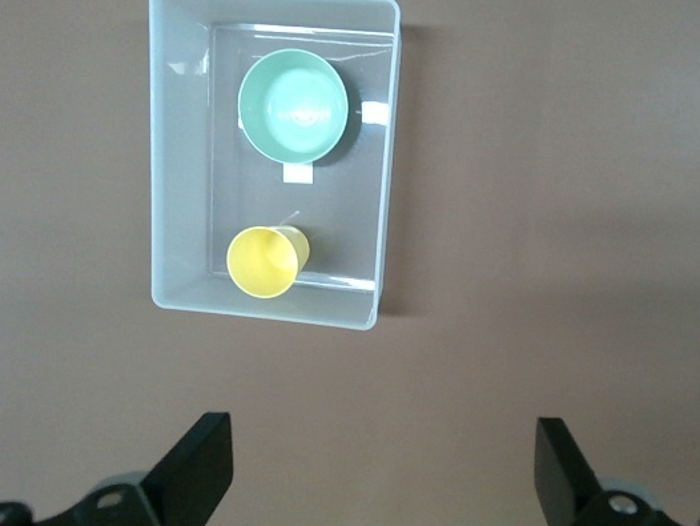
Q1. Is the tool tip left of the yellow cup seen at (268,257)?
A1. no

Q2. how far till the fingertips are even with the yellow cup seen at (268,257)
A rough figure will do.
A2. I'd say 41 centimetres.

